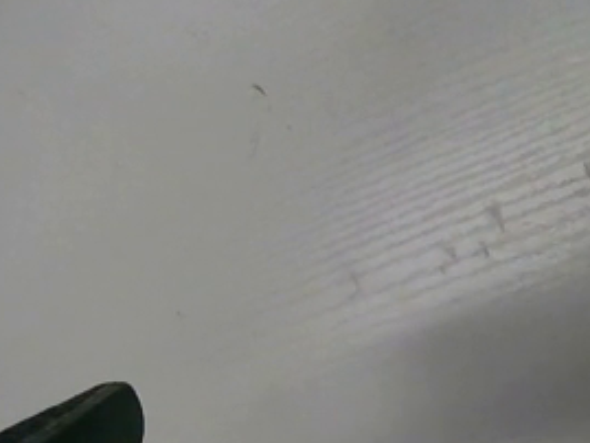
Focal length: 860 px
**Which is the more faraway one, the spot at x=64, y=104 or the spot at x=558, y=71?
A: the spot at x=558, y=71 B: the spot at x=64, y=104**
B

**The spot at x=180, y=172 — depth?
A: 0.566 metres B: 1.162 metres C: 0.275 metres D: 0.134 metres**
C

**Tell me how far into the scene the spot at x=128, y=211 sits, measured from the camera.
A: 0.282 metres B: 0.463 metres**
A

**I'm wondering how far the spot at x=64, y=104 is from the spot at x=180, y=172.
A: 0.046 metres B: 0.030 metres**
A

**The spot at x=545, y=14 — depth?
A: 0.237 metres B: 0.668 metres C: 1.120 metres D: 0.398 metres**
A

